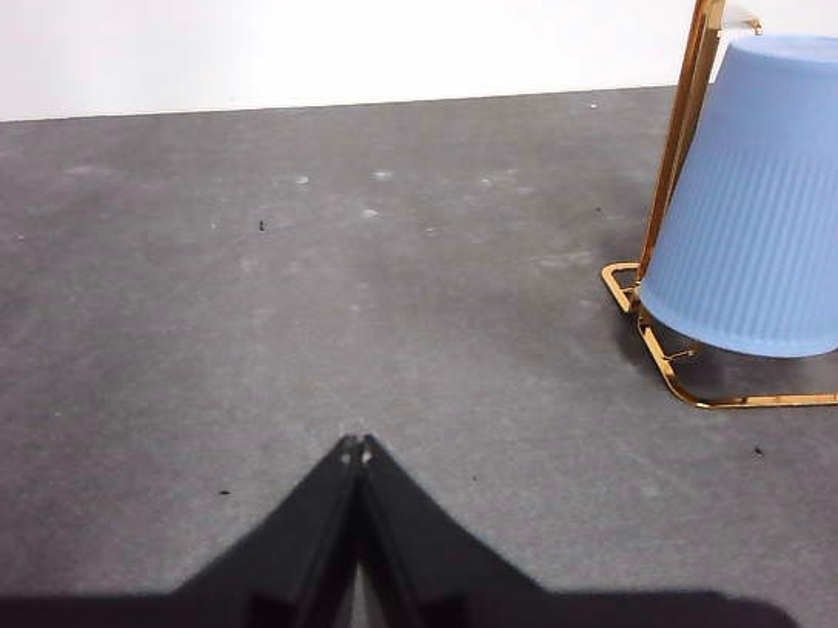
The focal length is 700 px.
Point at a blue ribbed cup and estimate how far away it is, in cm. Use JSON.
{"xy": [740, 279], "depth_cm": 26.6}
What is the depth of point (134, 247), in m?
0.462
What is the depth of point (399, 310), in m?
0.388
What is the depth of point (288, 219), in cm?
49.3
